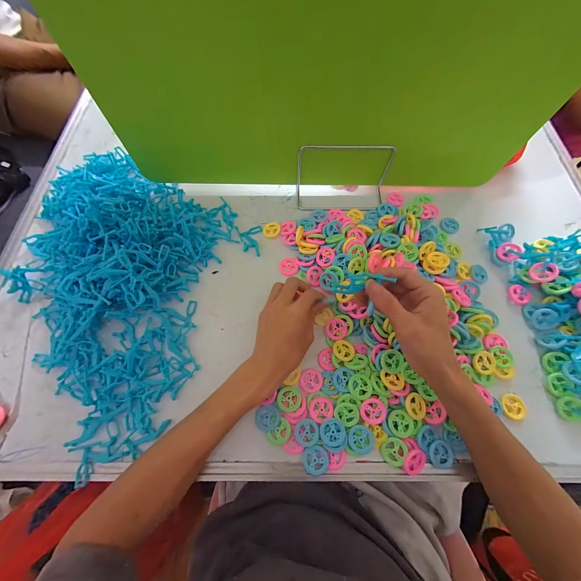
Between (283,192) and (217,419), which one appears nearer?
(217,419)

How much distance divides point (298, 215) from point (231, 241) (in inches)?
4.88

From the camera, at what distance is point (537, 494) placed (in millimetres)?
230

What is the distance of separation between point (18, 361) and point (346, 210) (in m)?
0.528

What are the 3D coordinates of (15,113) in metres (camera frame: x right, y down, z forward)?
(-0.816, -0.527, 0.734)

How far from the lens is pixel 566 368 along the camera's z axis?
1.039ft

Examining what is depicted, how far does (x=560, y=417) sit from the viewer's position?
31.2 cm

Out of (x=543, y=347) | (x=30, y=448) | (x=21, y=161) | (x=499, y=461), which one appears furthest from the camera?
(x=21, y=161)

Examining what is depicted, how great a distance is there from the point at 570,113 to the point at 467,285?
647 mm

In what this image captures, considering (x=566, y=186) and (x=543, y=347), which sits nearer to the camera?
(x=543, y=347)

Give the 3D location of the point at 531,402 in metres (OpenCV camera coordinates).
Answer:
(0.311, 0.144, 0.319)

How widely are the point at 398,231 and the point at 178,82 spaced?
40.1cm

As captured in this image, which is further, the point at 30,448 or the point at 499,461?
the point at 30,448

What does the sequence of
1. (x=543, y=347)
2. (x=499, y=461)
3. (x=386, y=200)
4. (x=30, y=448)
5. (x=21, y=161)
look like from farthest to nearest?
(x=21, y=161), (x=386, y=200), (x=543, y=347), (x=30, y=448), (x=499, y=461)

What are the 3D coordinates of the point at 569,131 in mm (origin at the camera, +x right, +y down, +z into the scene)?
(706, -403, 626)

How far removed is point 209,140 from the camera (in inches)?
16.72

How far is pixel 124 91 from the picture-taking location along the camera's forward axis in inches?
12.94

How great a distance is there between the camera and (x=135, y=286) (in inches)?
12.51

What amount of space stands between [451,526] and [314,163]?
0.648 meters

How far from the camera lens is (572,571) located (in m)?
0.211

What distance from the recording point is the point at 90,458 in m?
0.292

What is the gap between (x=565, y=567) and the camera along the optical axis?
0.214 meters

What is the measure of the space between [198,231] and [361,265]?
0.868 feet
